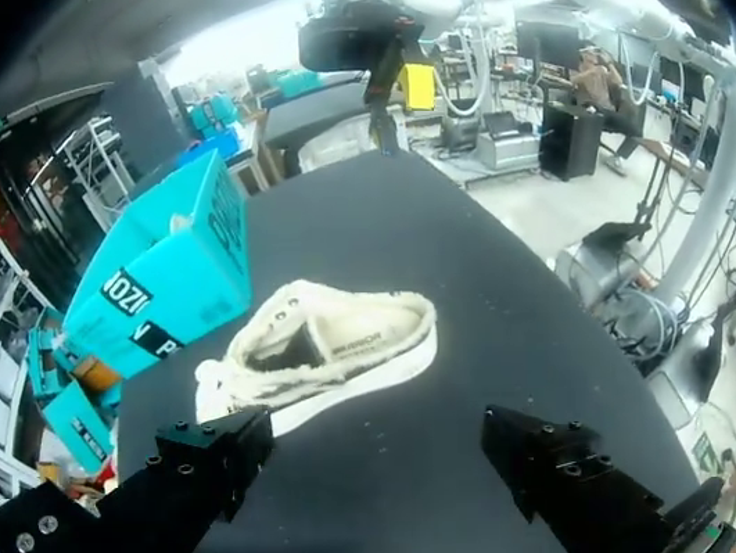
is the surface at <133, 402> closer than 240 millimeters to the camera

Nope

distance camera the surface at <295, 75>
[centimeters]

221.6 centimeters from the camera.

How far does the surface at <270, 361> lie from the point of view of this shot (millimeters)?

Maybe 263 millimeters.

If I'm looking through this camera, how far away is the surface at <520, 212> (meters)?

Its depth is about 1.565 meters.

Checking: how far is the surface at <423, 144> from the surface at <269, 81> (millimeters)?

About 4040 millimeters apart.

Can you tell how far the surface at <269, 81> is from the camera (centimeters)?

Estimated at 439.4 centimeters.

